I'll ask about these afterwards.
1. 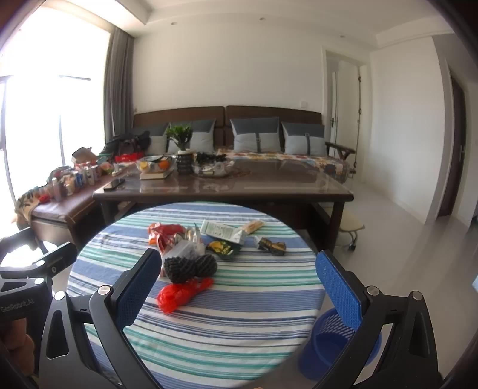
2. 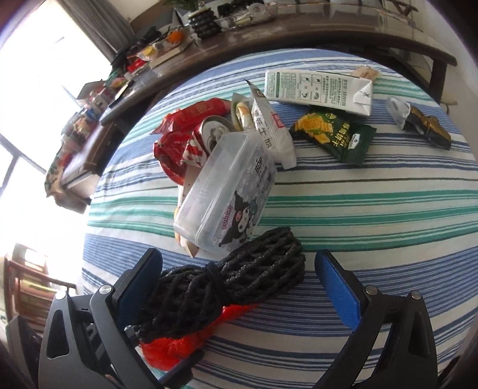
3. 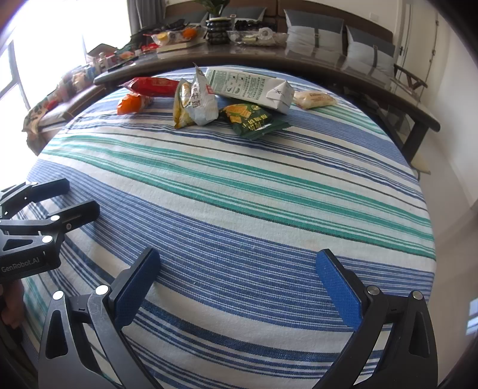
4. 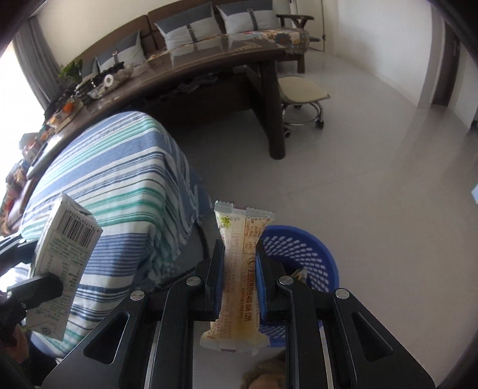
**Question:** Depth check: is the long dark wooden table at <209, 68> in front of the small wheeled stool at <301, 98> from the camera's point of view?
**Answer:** yes

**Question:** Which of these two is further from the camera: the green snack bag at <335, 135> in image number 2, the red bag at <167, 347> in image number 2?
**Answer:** the green snack bag

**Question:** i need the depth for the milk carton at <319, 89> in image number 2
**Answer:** about 5.8 inches

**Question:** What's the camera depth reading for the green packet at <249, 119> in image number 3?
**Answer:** about 7.3 inches

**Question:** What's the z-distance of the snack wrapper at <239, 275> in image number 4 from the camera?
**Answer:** about 4.0 inches

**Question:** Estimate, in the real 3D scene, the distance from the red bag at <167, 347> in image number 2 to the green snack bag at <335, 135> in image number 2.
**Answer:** about 9.0 inches

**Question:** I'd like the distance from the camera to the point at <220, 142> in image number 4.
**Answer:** about 36.3 inches

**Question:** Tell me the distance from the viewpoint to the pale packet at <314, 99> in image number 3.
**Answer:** about 9.0 inches

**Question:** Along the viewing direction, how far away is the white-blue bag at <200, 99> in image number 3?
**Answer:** about 6.9 inches

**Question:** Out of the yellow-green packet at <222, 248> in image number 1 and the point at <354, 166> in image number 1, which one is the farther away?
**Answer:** the point at <354, 166> in image number 1

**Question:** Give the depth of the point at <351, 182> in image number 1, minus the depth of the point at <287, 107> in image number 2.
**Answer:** 89.7 inches

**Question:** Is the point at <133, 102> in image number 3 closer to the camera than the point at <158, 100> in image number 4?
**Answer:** yes

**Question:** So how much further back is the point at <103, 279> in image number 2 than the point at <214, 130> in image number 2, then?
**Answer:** about 1.8 inches

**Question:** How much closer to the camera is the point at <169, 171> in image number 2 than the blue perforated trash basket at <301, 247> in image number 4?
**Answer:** 10.4 inches

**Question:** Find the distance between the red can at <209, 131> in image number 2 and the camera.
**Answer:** about 5.8 inches

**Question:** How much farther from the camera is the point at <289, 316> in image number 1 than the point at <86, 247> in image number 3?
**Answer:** 6.7 inches

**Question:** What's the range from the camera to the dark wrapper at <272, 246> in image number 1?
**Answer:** about 17.5 inches

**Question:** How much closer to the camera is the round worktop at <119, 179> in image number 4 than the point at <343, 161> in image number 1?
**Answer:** 59.8 inches

